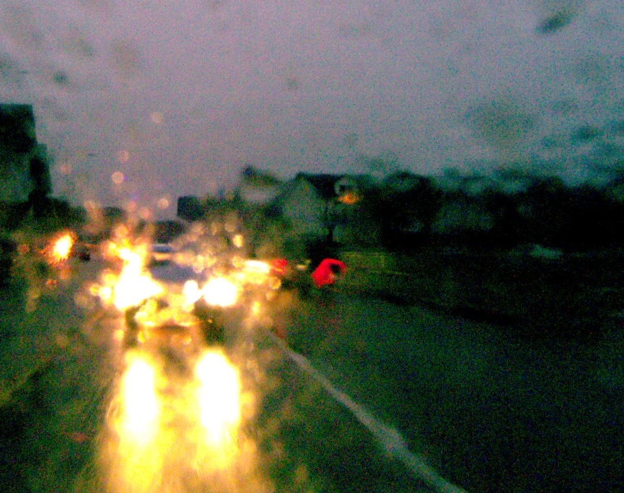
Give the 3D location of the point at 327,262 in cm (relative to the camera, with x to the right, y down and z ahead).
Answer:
(21, 41, 1439)

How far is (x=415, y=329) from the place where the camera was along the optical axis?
34.6 feet

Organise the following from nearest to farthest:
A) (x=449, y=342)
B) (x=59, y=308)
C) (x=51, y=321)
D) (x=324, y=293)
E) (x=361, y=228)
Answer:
(x=449, y=342) < (x=51, y=321) < (x=59, y=308) < (x=324, y=293) < (x=361, y=228)

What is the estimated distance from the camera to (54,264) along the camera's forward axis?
26.7 metres

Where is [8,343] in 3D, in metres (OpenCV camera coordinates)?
(-5.04, 1.63, 8.06)

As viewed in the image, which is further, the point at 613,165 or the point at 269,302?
the point at 613,165

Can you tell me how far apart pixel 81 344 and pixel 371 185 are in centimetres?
5246

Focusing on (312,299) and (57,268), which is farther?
(57,268)

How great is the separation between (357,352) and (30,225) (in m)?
23.7

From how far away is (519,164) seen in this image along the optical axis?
2916cm

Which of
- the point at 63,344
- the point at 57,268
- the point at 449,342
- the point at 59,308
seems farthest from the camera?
the point at 57,268

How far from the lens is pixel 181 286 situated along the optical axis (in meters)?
9.29

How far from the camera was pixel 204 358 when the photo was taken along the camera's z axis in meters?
7.78

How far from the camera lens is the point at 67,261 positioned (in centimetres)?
2696

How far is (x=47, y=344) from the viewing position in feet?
26.9

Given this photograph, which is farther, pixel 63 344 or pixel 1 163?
pixel 1 163

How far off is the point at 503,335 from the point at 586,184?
45537 mm

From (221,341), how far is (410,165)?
51958 mm

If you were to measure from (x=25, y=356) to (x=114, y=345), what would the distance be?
1.57 m

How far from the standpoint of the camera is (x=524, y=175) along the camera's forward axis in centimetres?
2891

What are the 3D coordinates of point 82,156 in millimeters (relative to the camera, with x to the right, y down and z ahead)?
(-17530, -6893, 38172)

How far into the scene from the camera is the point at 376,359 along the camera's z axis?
7.94 metres

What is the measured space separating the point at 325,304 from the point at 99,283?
11015mm
